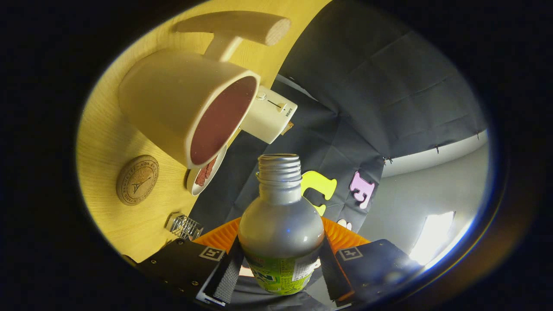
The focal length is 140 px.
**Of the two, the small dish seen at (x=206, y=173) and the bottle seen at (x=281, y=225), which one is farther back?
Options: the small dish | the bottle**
the small dish

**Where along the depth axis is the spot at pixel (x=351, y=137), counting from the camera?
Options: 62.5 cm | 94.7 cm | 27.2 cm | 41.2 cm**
94.7 cm

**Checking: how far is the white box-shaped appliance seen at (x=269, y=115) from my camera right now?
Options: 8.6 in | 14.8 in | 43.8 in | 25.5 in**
14.8 in

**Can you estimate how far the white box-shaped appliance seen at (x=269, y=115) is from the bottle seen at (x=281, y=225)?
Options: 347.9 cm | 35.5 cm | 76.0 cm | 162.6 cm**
35.5 cm

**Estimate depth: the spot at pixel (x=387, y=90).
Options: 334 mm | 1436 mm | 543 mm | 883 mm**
543 mm

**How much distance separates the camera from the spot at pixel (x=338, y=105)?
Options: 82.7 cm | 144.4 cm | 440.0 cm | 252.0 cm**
82.7 cm

